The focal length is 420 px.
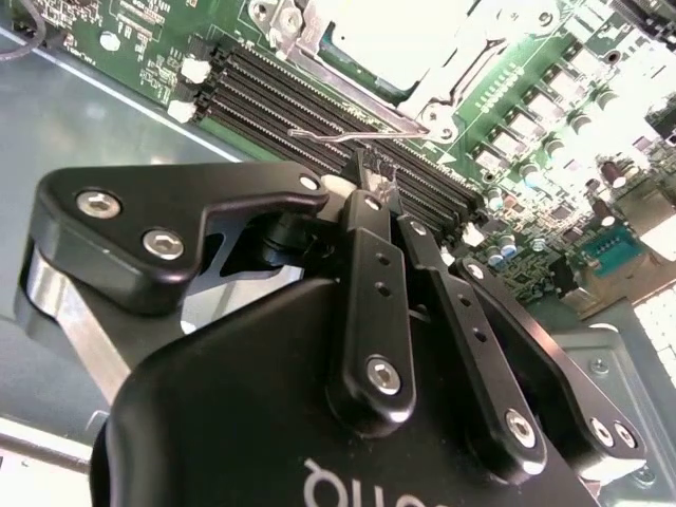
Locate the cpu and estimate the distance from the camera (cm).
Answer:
[396,42], 16.2 cm

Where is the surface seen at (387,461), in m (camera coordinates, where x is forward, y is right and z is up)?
(0.064, 0.008, -0.032)

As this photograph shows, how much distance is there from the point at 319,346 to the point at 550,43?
158 millimetres

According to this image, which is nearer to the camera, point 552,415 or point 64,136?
point 552,415

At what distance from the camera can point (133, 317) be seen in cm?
7.3

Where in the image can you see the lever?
[359, 134]

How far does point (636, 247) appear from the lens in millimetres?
209

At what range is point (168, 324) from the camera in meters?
0.076

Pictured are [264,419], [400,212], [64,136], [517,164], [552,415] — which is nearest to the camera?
[264,419]

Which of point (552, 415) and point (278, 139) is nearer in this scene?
point (552, 415)

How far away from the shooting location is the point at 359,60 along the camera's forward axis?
0.168 meters

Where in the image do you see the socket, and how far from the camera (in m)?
(301,32), 0.165 m

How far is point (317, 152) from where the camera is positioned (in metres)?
0.205

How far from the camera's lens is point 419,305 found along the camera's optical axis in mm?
108

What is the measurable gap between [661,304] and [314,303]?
18.4 cm

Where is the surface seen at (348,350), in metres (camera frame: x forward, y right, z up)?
(0.071, 0.002, -0.017)

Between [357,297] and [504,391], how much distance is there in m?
0.033

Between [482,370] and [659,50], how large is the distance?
0.160 metres

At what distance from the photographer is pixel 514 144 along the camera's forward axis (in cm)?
18.5

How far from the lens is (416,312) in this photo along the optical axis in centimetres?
10.6
